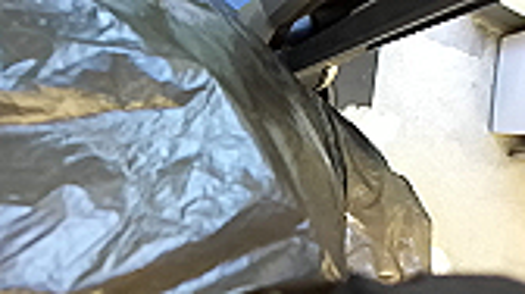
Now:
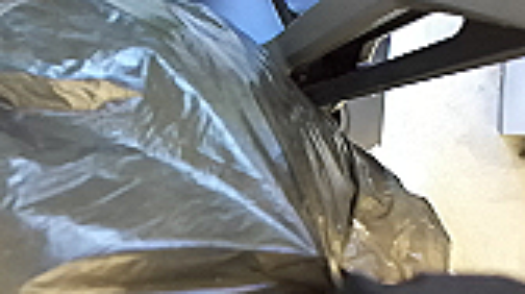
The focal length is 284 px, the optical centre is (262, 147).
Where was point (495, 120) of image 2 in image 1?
[486, 118]
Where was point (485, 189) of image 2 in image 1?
[473, 185]
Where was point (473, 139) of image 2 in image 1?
[463, 135]
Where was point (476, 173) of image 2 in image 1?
[465, 169]
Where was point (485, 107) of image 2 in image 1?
[477, 105]
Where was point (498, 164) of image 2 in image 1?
[486, 161]
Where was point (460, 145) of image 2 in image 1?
[451, 141]
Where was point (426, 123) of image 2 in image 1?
[418, 117]
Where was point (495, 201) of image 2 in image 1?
[482, 198]
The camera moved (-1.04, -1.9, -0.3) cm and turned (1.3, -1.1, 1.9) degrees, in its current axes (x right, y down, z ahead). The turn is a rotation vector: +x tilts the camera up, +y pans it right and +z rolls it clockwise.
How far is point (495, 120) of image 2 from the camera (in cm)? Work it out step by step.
In image 1: (486, 118)
Lens distortion: small
Without the rotation = (486, 118) rotated by (-1.3, 1.1, -1.9) degrees = (493, 117)
Disparity in y = 117 − 120 = -3 px, too small to triangulate
Depth by eye ≈ 129.0 cm
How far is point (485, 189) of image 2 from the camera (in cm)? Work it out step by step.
In image 1: (473, 185)
Lens distortion: small
Without the rotation = (473, 185) rotated by (-1.3, 1.1, -1.9) degrees = (484, 185)
Disparity in y = 185 − 189 = -4 px, too small to triangulate
Depth by eye ≈ 127.3 cm
